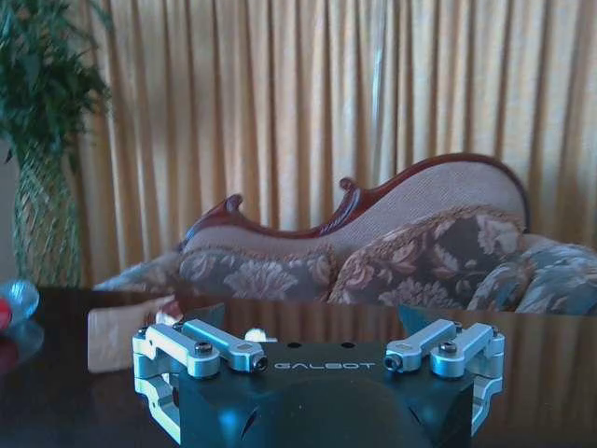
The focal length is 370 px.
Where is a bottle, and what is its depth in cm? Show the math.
Pixel: (20, 296)
Edges: (19, 280), (19, 322)
Size in pixels = 322 - 280 = 42 px
Actual size ≈ 6.3 cm
Distance from the camera = focal length × actual size / size in pixels = 370 × 6.3 / 42 = 55.5 cm
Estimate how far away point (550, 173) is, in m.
2.071
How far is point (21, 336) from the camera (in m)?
0.502
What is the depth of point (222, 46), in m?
2.270
